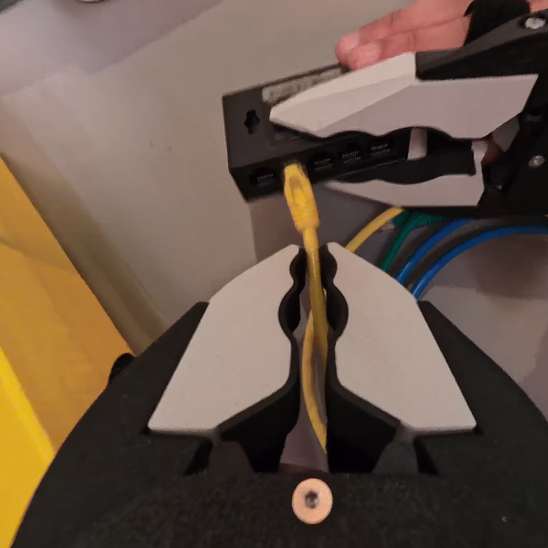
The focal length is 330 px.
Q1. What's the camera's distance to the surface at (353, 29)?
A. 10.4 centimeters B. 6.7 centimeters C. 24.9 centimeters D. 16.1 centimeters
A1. C

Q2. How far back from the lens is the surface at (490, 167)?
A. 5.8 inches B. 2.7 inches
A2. A

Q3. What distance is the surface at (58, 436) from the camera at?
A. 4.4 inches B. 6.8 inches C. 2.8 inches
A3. A

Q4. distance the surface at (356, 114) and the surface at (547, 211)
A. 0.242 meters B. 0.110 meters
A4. B

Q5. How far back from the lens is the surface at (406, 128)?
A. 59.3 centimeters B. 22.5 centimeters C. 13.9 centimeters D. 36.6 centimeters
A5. C

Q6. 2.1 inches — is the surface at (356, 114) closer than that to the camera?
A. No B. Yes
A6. A

